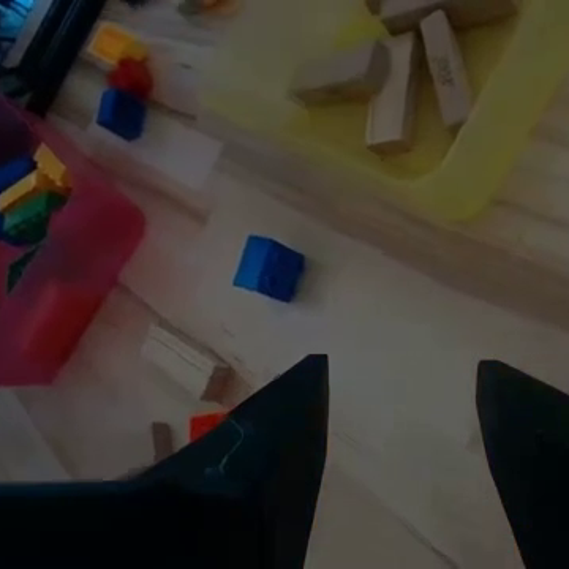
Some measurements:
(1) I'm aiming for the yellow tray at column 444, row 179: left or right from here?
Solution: right
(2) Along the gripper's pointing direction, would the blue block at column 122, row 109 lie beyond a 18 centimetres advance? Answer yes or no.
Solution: yes
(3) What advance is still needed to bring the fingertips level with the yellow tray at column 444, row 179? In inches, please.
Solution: 5.0 inches
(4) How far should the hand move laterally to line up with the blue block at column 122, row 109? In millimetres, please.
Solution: 215 millimetres left
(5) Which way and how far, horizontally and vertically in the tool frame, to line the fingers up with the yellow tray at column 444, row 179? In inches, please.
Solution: 1.0 inches right; 0.8 inches up
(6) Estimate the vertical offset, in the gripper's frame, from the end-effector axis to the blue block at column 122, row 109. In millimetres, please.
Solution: 43 millimetres up
